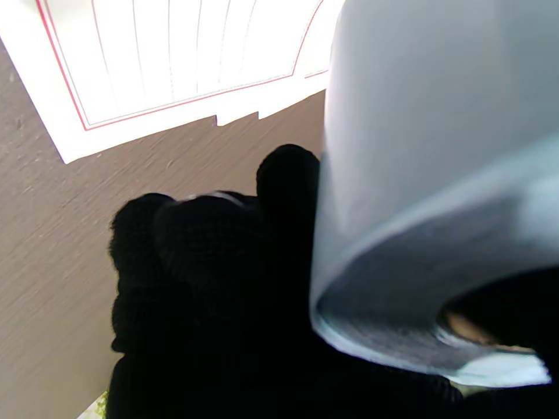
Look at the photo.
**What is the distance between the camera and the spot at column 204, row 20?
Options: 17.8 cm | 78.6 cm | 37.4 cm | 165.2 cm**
17.8 cm

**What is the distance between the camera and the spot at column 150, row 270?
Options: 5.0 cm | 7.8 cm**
7.8 cm

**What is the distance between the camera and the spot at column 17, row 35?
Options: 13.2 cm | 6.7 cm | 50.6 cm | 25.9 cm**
13.2 cm

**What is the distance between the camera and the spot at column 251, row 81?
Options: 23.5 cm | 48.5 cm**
23.5 cm

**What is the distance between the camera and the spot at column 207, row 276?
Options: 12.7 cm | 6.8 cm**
6.8 cm

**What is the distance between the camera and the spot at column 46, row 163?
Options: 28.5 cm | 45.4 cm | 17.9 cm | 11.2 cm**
17.9 cm

